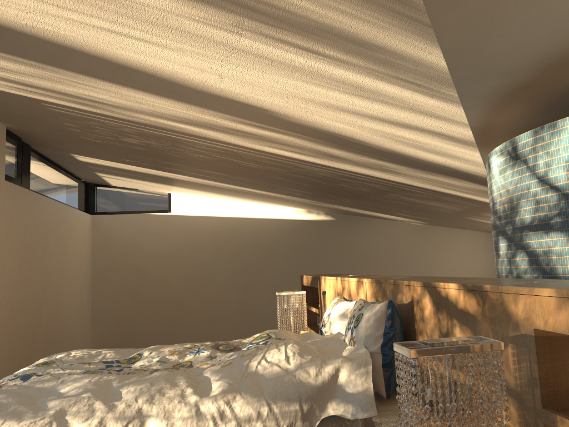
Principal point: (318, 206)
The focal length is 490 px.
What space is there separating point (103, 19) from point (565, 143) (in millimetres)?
2300

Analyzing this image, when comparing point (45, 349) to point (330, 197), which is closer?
point (45, 349)

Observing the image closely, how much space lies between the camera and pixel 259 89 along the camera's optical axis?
296 centimetres

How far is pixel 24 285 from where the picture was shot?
4769mm

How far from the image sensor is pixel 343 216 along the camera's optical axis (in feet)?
25.6

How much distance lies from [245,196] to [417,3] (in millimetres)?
5370

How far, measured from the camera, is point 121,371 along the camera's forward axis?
8.44 feet

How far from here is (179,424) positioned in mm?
1831

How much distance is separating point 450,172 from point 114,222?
16.6 feet

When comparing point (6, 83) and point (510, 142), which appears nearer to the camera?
point (510, 142)

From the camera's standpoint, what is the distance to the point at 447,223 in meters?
7.62

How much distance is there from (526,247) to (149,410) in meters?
2.05

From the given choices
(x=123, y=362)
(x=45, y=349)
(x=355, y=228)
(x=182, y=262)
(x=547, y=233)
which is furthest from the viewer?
(x=355, y=228)

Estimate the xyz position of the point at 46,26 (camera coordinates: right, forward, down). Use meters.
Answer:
(-1.35, 2.43, -0.89)

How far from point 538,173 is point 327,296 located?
2164mm

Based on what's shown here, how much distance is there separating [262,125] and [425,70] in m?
1.53

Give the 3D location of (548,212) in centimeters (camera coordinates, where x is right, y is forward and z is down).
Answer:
(118, 253, 3)

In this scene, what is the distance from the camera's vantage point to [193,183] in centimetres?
644

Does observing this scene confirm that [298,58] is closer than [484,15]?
No

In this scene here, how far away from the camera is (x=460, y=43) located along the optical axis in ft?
7.26

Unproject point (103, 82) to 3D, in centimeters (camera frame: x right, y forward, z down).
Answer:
(-136, 310, -78)

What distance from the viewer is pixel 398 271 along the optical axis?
7.85 m

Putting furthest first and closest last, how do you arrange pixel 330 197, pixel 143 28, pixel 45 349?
pixel 330 197 > pixel 45 349 > pixel 143 28
